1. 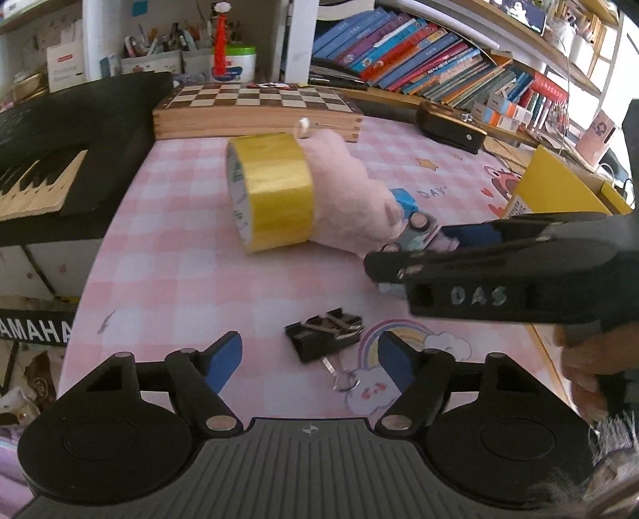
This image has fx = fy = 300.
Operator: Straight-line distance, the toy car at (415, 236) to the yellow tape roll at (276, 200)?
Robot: 9.0 cm.
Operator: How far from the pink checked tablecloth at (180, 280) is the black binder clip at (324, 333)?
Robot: 11.0 cm.
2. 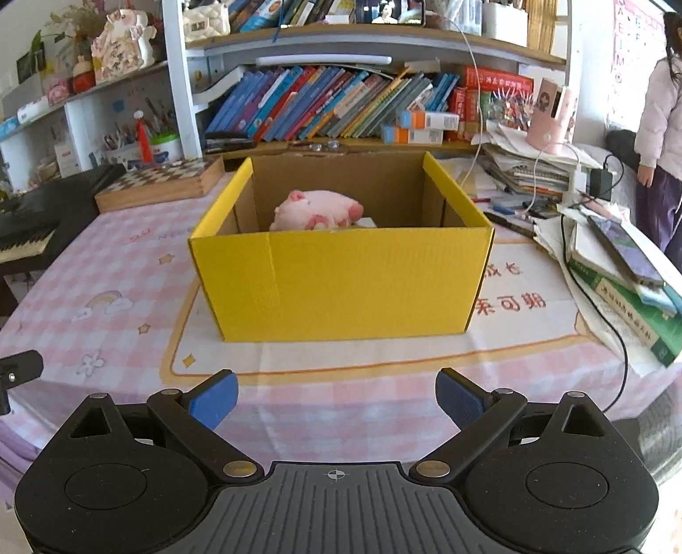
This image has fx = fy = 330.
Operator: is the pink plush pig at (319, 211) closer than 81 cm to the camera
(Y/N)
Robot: Y.
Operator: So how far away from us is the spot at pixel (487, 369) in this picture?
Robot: 27.0 cm.
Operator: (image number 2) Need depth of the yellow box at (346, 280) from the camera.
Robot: 25.9 cm.
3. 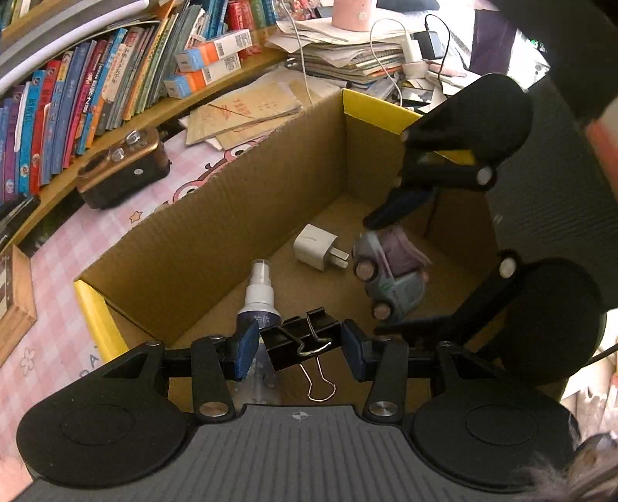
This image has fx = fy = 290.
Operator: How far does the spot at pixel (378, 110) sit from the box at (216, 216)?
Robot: 14.2 cm.
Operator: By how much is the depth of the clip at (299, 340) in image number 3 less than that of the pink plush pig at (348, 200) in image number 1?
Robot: 5.9 cm.
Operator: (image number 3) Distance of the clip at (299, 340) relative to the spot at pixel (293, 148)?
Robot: 13.5 cm.
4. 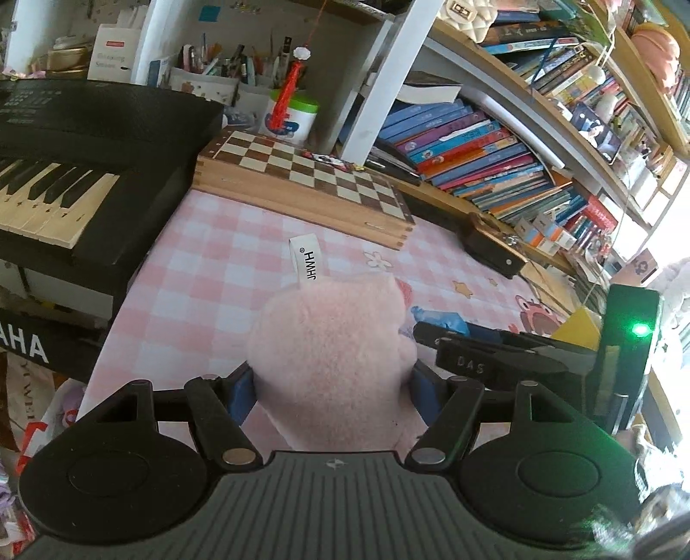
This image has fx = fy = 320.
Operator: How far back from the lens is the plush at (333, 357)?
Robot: 11.3 cm.
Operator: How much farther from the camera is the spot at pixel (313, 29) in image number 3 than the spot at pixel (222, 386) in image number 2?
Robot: 31.7 cm.
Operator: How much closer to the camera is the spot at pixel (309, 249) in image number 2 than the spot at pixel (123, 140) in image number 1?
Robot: 4.3 cm.
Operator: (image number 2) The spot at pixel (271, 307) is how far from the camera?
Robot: 27.5 cm.
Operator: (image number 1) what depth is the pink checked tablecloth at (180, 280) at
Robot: 20.2 cm.
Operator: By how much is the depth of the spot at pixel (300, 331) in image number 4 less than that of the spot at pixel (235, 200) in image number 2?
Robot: 22.2 cm.
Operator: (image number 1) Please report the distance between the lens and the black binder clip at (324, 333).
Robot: 17.0 cm.
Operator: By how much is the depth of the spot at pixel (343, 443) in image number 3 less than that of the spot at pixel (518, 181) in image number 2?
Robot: 51.8 cm.
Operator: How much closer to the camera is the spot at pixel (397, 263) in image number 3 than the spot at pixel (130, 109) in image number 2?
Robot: 66.7 cm.
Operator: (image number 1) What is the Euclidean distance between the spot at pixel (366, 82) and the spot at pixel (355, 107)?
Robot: 22.4 cm.
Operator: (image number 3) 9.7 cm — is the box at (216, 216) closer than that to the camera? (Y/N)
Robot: N.
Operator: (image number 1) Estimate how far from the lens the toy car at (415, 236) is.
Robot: 18.0 cm.
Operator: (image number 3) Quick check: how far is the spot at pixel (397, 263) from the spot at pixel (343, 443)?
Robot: 12.9 cm.
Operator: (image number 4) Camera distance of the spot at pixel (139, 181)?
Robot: 28.0 cm.
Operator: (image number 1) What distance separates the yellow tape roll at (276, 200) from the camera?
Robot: 18.0 cm.
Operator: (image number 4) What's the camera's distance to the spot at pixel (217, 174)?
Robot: 34.3 cm.
